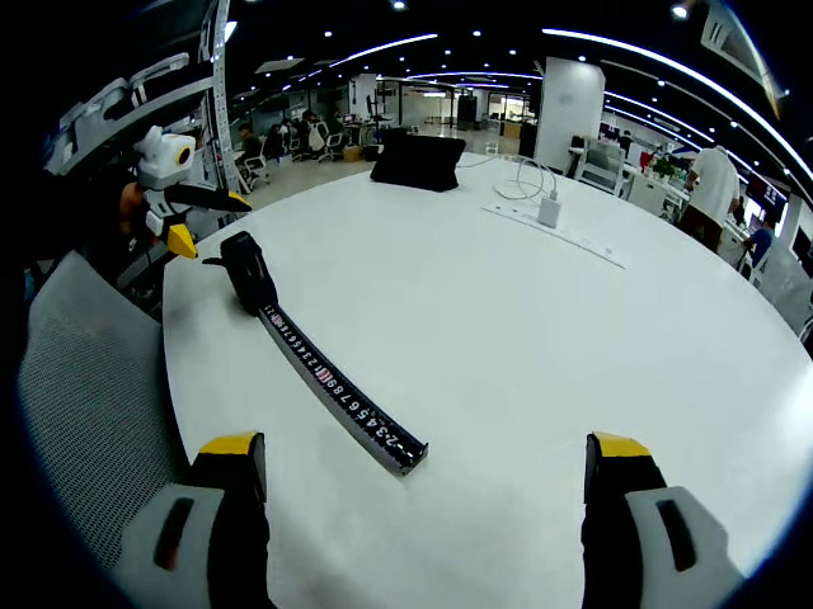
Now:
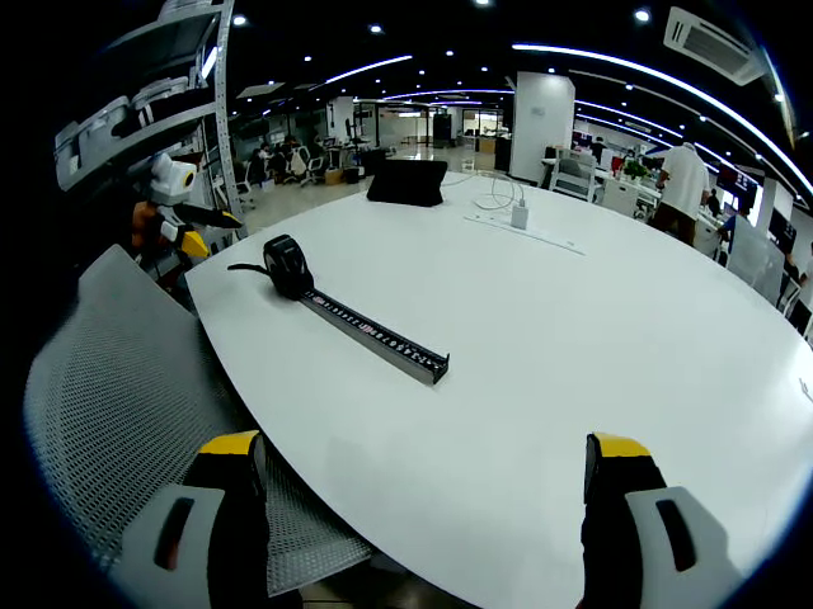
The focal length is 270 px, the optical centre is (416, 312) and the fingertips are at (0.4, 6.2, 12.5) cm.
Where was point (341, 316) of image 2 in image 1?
[296, 350]
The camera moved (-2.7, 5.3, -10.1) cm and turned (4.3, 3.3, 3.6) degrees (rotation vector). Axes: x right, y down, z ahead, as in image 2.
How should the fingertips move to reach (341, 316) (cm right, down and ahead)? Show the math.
Match in image 1: (296, 350)
Lens distortion: small
Corrected for the turn = (296, 350) rotated by (-4.3, -3.3, -3.6) degrees = (278, 381)
Disparity in y = 381 - 316 = 65 px
Pixels from centre = 381 - 312 = 69 px
Depth = (focal length * move down - pixels from centre * move ahead) / disparity = (270 * 5.3 - 69 * (-10.1)) / 65 = (1431 - (-696.9)) / 65 = 2127.9 / 65 = 32.7 cm
Right of the camera: about -9.4 cm
Down from the camera: about 0.5 cm
From the fingertips = (right, down, depth) - fingertips = (-9.4, 0.5, 32.7) - (0.4, 6.2, 12.5) = (-9.8, -5.7, 20.2) cm
Would closing now pinch that exact spot? no
